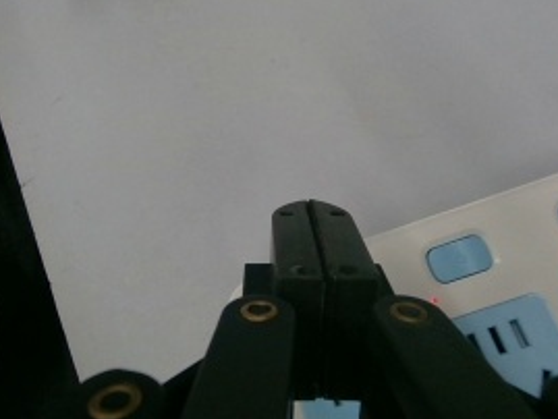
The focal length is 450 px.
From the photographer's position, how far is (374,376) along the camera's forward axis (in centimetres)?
6.9

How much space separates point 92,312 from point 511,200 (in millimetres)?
161

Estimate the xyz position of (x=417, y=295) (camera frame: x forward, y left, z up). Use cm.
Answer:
(13.7, -4.1, -2.6)

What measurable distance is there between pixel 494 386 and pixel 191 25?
0.692 ft

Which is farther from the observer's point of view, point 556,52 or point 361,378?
point 556,52

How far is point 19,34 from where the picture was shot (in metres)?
0.237

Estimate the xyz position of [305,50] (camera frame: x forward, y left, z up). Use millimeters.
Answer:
(204, -12, 72)

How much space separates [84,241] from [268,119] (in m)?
0.097

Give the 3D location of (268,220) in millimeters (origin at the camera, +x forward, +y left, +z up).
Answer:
(183, 4, -5)

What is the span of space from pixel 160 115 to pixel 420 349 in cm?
17.4

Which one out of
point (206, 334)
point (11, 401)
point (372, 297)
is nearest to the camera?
point (372, 297)

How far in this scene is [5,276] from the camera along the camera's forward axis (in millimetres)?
311

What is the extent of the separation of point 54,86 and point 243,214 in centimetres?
12.4

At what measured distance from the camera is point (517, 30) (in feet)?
0.626

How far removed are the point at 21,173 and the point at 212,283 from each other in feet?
0.365

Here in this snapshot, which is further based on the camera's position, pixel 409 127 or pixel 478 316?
pixel 409 127

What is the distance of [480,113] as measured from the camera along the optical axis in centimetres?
18.2

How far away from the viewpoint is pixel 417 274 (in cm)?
13.9

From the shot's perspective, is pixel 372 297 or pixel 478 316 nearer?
pixel 372 297

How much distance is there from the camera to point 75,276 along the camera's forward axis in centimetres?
18.9

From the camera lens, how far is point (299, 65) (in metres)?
0.203

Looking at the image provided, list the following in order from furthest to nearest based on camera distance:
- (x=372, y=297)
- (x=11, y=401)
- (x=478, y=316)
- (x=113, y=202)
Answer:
(x=11, y=401) > (x=113, y=202) > (x=478, y=316) > (x=372, y=297)

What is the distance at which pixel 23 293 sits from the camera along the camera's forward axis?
1.014 ft
